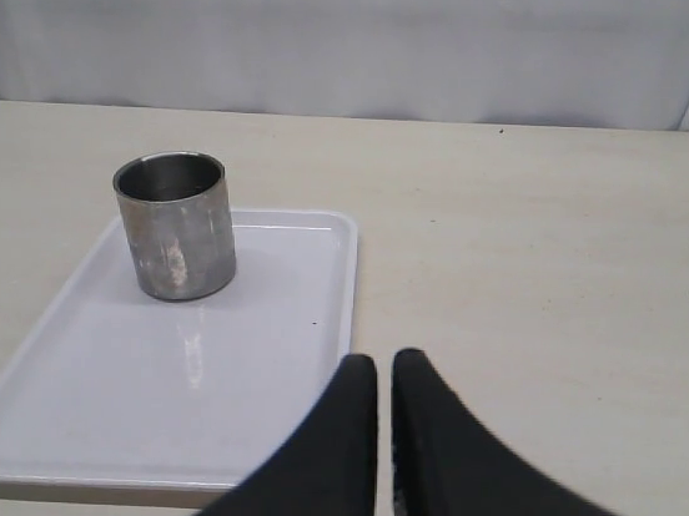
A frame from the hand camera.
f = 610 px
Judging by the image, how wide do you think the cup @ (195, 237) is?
Just about 6.8 cm.
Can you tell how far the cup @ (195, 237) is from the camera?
Looks like 40.9 cm.
